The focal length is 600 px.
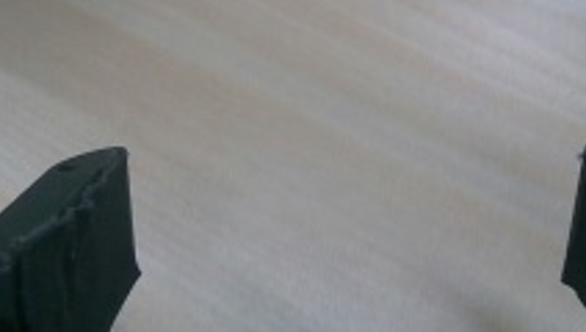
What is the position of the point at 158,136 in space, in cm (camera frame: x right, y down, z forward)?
(-3.3, -0.7, 14.7)

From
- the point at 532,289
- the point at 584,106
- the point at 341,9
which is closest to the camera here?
the point at 532,289

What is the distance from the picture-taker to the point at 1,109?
0.502 feet

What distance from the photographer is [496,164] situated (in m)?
0.14

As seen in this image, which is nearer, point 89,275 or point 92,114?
point 89,275

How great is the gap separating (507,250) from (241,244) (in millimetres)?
57

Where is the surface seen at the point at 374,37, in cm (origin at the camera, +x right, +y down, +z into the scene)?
(2.2, -3.5, 16.3)

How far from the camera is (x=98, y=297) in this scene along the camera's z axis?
83 mm

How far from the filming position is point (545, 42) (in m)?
0.16

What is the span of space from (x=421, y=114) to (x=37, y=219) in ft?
0.33

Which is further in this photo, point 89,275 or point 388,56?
point 388,56

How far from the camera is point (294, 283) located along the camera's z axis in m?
0.13

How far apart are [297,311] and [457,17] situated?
94 mm

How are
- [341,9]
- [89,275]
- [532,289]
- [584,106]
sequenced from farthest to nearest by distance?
[341,9]
[584,106]
[532,289]
[89,275]

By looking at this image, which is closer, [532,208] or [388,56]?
[532,208]

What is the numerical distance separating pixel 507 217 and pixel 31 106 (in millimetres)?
119

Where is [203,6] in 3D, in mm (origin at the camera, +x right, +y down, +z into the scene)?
(-26, -46, 171)

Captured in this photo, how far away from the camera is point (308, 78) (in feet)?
0.51

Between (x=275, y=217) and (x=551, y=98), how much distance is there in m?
0.08

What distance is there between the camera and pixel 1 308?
0.211 feet

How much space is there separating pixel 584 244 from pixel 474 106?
0.07 meters

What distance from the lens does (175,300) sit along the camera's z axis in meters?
0.12

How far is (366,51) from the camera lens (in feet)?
0.53
